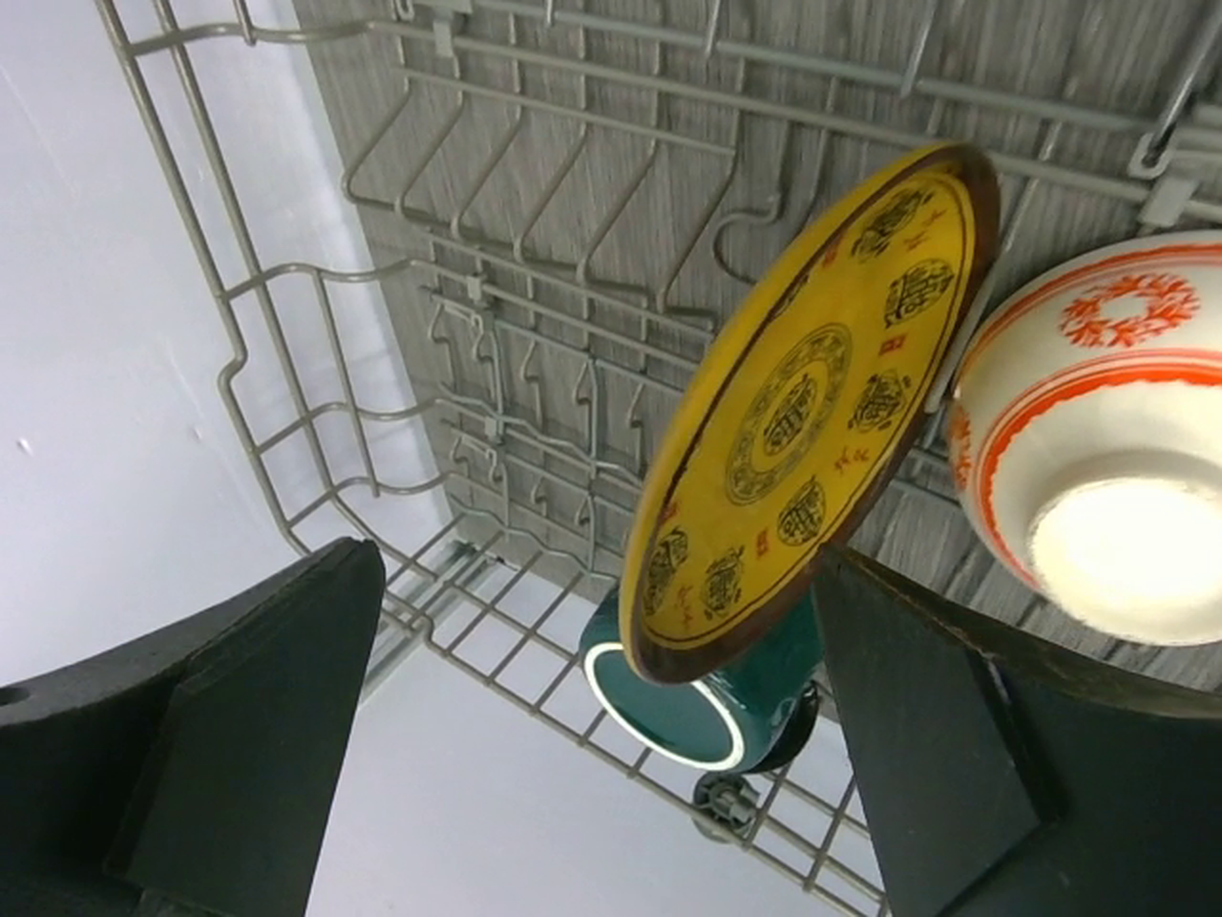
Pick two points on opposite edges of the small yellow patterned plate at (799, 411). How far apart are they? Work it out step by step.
Actual size: about 13.5 cm
Edges: (642, 675), (959, 146)
Apparent size = sqrt((959 - 642)^2 + (675 - 146)^2) = 617 px
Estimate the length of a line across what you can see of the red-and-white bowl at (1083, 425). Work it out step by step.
Actual size: about 9.2 cm
Edges: (1084, 256), (1084, 621)
Apparent size = 621 - 256 = 365 px
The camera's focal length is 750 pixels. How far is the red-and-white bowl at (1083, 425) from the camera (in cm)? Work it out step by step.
Distance = focal length * actual size / apparent size = 750 * 9.2 / 365 = 18.9 cm
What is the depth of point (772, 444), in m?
0.203
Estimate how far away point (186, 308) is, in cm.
35.6
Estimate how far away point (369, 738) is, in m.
0.483
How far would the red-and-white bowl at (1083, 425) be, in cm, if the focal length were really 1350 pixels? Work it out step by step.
Distance = focal length * actual size / apparent size = 1350 * 9.2 / 365 = 34.0 cm
